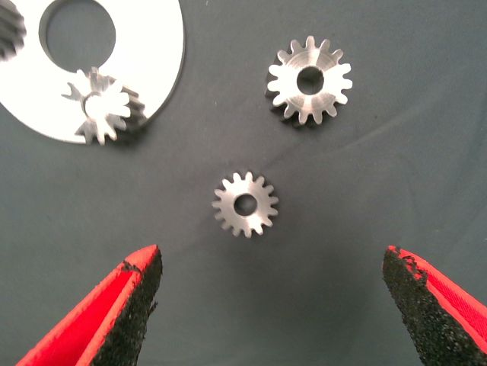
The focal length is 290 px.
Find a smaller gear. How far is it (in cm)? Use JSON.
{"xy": [110, 108], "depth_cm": 16.1}
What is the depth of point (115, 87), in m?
0.161
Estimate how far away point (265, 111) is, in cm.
19.6
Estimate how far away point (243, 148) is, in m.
0.199
